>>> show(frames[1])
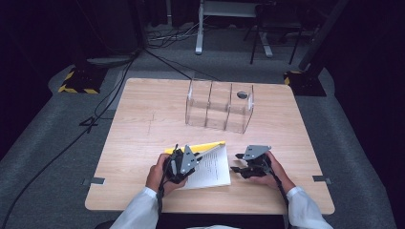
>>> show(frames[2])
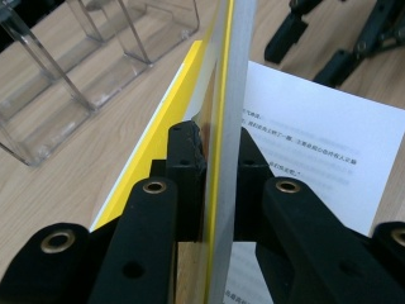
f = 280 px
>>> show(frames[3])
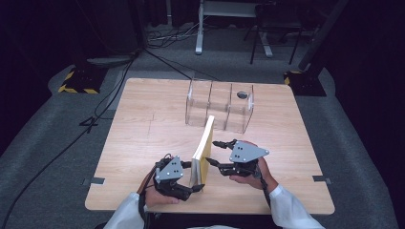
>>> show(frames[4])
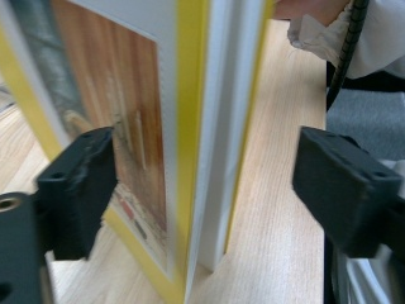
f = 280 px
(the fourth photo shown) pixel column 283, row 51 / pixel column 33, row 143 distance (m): 0.340
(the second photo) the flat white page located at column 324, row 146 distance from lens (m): 0.167
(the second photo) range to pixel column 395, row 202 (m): 0.172
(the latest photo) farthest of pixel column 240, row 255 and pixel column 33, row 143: pixel column 33, row 143
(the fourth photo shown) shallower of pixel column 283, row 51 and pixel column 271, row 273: pixel column 271, row 273
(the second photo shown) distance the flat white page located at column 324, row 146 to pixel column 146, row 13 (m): 0.309
